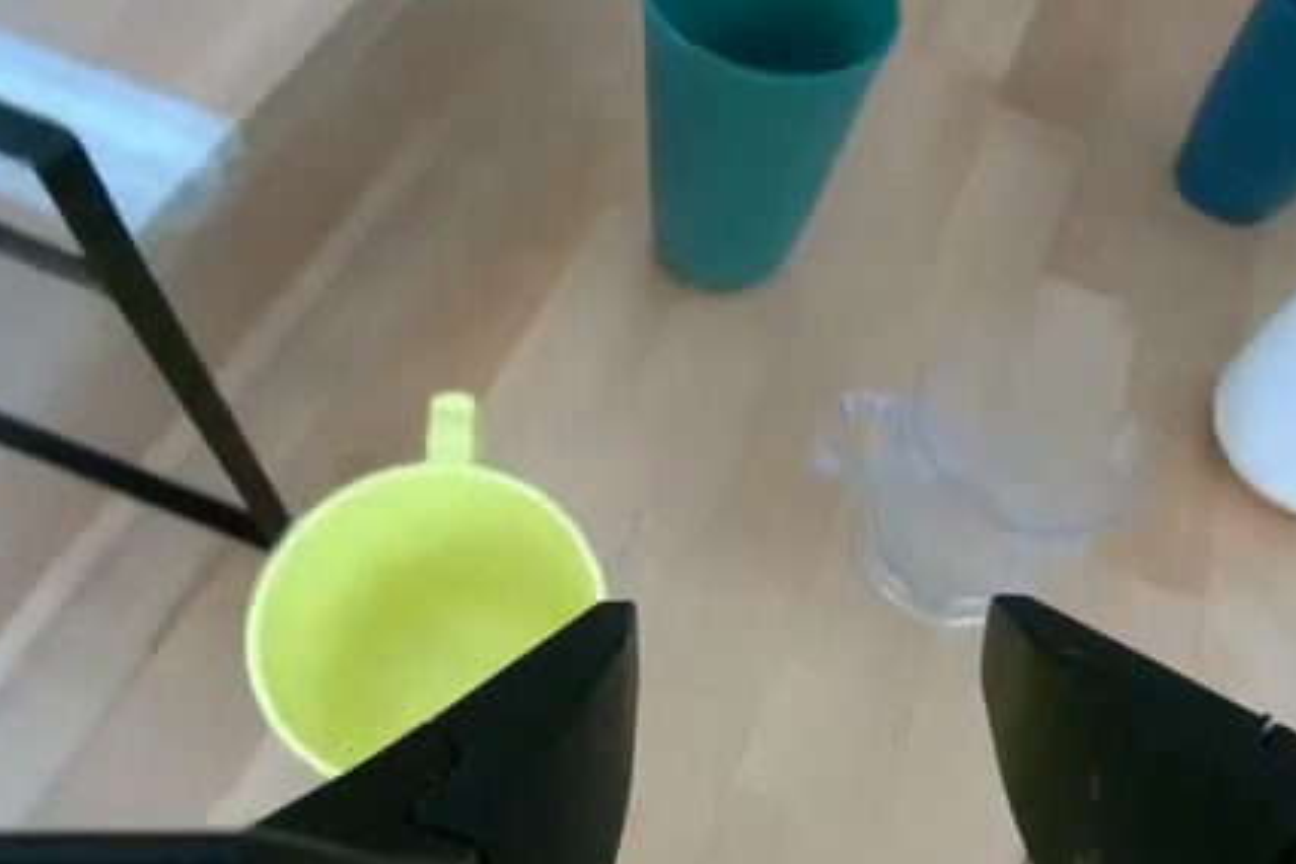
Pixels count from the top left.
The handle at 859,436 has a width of 1.3 inches.
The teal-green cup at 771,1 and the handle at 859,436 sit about 6.5 inches from each other.
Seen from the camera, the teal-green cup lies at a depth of 14.2 inches.
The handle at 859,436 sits 15.2 inches from the camera.
